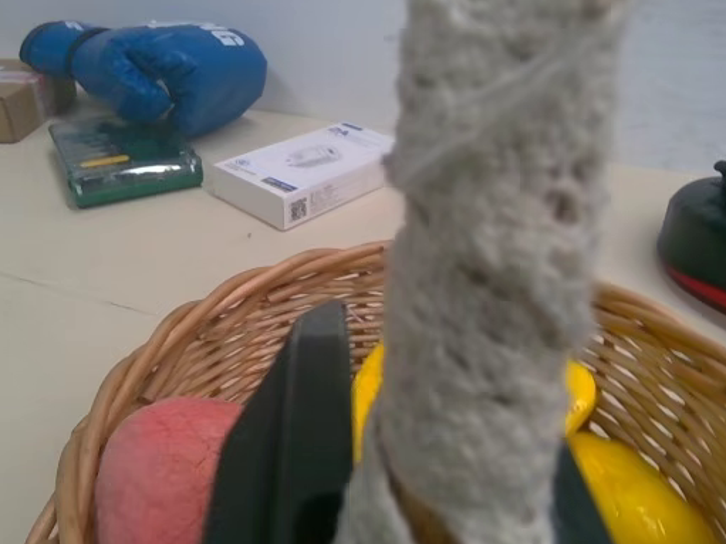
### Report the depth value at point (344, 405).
0.069 metres

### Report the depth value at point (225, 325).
0.192 metres

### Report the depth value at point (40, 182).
0.489 metres

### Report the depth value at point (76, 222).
0.426 metres

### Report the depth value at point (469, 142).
0.043 metres

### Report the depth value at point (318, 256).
0.217 metres

